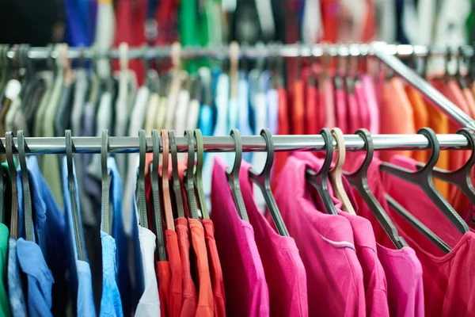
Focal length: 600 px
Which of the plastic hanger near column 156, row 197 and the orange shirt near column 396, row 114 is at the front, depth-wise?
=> the plastic hanger
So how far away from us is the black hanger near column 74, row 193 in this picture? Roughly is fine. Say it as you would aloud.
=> ninety-four centimetres
